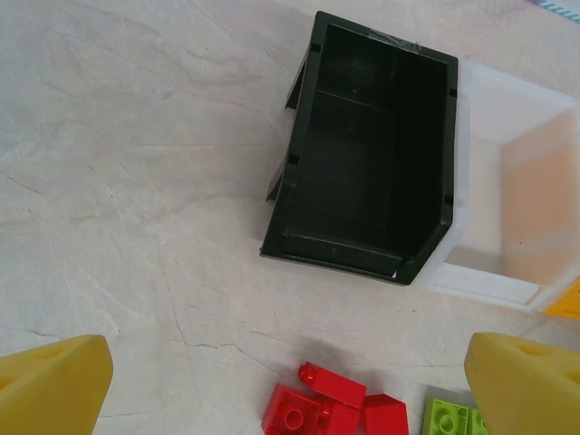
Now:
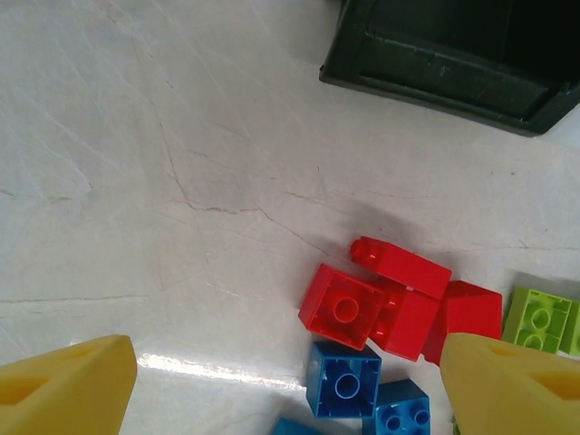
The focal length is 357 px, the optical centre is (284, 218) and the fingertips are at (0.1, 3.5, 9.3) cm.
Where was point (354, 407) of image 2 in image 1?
out of view
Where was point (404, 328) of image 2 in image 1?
[335, 432]
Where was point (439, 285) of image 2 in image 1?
[359, 398]
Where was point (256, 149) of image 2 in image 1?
[232, 302]
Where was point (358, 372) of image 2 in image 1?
out of view
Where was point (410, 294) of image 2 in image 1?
[338, 406]
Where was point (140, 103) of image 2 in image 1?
[157, 275]
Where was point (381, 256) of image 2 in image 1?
[315, 377]
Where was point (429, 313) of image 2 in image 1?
[353, 420]
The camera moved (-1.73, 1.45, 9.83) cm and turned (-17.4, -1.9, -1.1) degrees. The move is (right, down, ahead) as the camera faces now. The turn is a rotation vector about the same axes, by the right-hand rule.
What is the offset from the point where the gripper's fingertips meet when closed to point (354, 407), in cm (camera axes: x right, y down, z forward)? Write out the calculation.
Match in image 1: out of view, so can't triangulate
Depth: about 17.9 cm
Right of the camera = (x - centre x) * depth / focal length = (354 - 284) * 17.9 / 357 = 3.5 cm
Down from the camera = (y - centre y) * depth / focal length = (407 - 218) * 17.9 / 357 = 9.5 cm
Offset = (right, down, depth) - fingertips = (3.5, 9.5, 17.9) - (0.1, 3.5, 9.3) = (3.4, 6.0, 8.6) cm
Is that point where the fingertips would close? no
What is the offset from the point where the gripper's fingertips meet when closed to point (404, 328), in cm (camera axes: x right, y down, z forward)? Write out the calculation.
Match in image 1: (335, 432)
Lens distortion: small
With the camera's turn undone = (335, 432) rotated by (17.4, 1.9, 1.1) degrees = (338, 305)
Parallax in x = 338 - 404 = -66 px
Pixels from centre = 338 - 284 = 54 px
Depth = (focal length * move right - pixels from centre * move ahead) / parallax = (357 * (-1.73) - 54 * 9.83) / (-66) = (-617.61 - 530.82) / (-66) = -1148.43 / (-66) = 17.4 cm
Right of the camera = (x - centre x) * depth / focal length = (404 - 284) * 17.4 / 357 = 5.8 cm
Down from the camera = (y - centre y) * depth / focal length = (328 - 218) * 17.4 / 357 = 5.4 cm
Offset = (right, down, depth) - fingertips = (5.8, 5.4, 17.4) - (0.1, 3.5, 9.3) = (5.7, 1.9, 8.1) cm
Is that point where the fingertips would close? no
